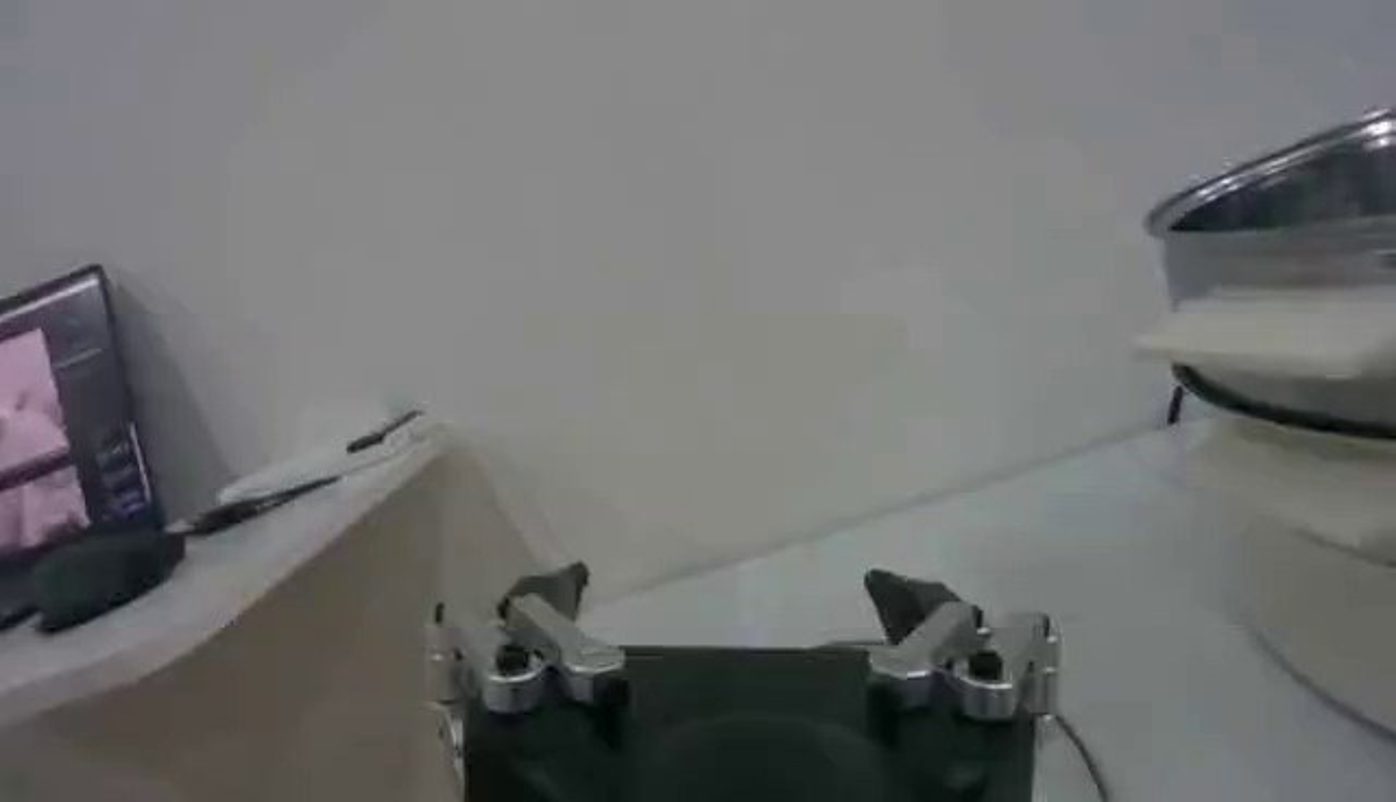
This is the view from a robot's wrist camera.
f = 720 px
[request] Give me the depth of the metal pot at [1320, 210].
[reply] 0.37 m
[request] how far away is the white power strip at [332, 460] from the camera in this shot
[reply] 0.59 m
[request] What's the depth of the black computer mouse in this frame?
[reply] 0.42 m
